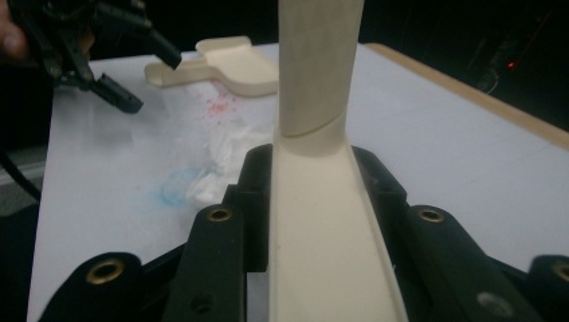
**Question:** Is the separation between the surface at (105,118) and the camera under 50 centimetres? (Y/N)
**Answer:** Y

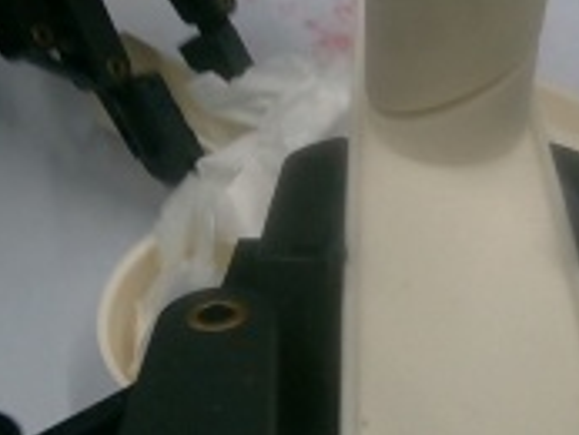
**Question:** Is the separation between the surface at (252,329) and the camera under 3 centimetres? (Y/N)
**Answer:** N

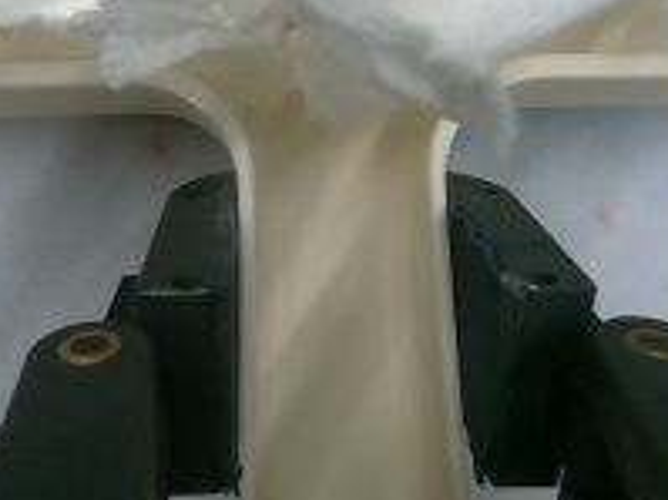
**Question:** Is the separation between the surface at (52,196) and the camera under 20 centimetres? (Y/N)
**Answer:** Y

